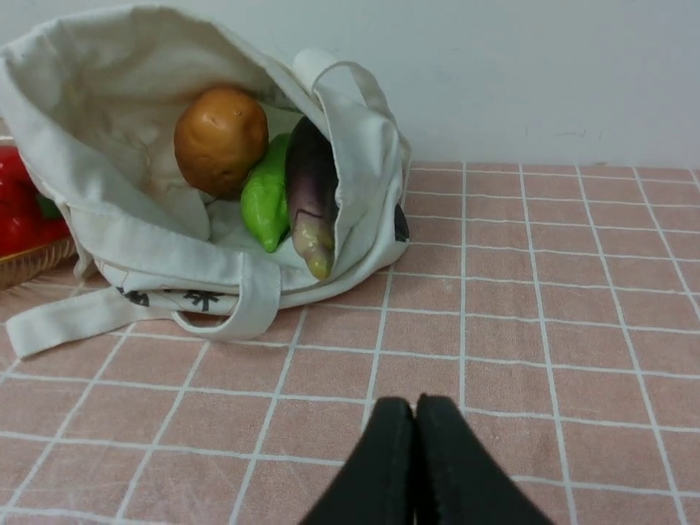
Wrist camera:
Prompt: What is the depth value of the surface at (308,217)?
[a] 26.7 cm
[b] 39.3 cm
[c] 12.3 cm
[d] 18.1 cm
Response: b

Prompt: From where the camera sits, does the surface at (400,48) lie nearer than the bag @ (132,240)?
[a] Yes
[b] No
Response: b

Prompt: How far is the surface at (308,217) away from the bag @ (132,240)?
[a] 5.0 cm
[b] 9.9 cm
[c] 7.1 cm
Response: b

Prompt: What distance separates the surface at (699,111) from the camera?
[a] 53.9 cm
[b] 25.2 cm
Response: a

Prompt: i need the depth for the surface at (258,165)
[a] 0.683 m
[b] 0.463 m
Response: b

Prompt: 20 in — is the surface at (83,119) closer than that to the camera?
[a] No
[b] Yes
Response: b

